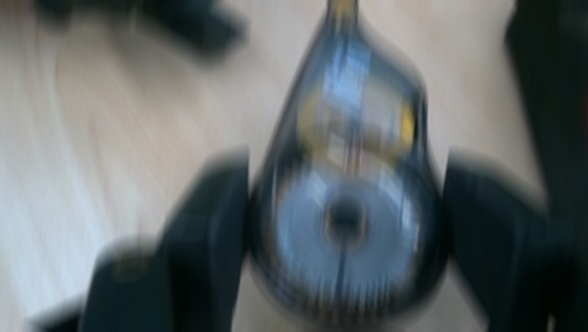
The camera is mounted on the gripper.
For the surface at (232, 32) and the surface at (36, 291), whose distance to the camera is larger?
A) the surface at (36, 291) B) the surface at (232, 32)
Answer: B
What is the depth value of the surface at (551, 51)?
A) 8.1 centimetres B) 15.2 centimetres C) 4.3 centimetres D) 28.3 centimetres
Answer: B
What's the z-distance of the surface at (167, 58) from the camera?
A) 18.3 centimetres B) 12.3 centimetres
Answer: A
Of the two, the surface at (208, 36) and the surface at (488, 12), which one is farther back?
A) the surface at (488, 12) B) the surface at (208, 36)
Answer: A
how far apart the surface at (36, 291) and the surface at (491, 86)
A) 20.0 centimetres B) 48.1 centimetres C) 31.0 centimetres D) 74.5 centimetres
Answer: A
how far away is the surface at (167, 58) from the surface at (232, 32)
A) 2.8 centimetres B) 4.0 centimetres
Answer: B
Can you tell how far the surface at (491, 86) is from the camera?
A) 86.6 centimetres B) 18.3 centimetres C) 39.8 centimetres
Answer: B
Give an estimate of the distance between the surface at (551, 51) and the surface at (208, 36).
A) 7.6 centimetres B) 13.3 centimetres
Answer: B
